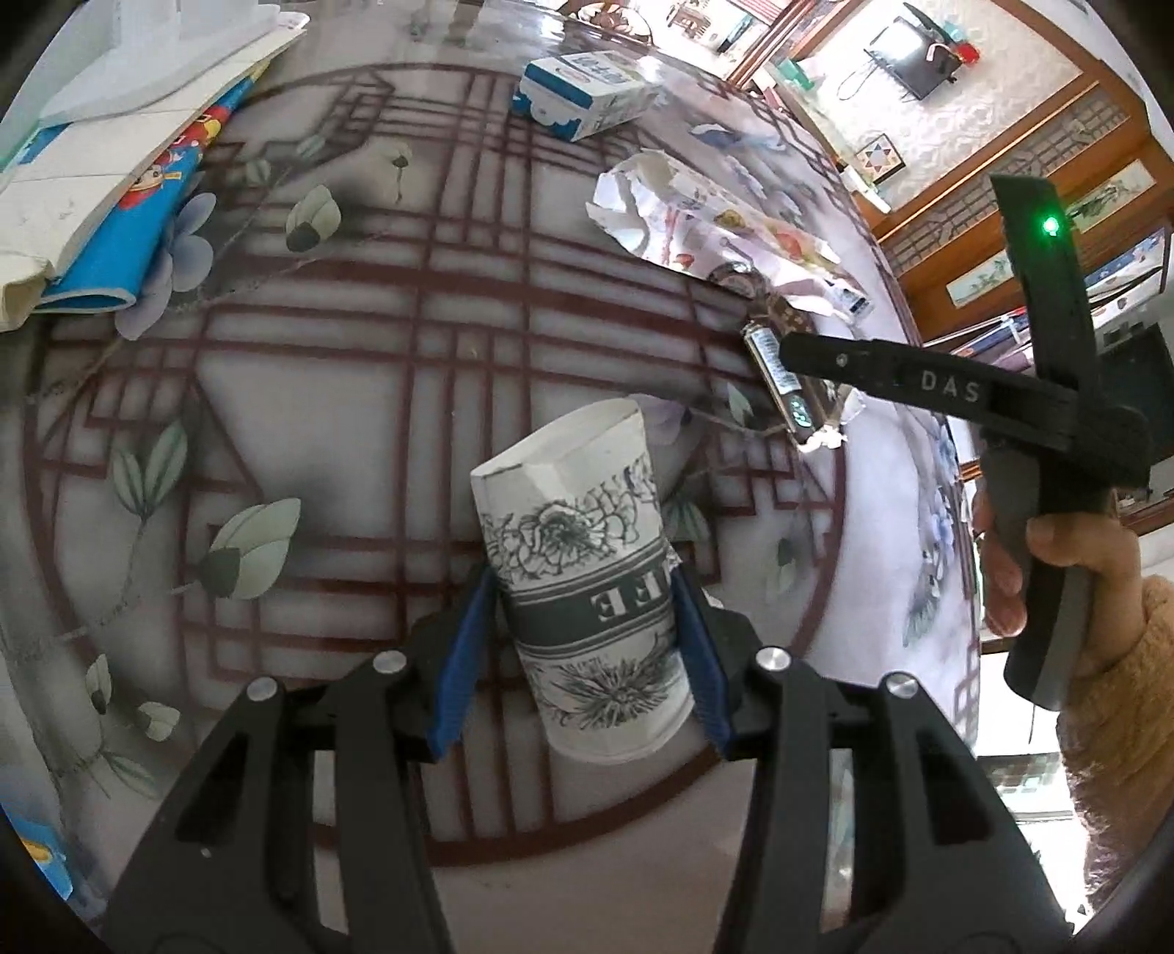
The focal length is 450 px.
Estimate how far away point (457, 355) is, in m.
0.158
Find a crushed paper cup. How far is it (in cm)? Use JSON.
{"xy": [569, 511], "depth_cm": 10.1}
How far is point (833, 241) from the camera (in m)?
0.341
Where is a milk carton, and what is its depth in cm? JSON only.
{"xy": [580, 94], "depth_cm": 19.2}
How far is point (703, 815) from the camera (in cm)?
14.0
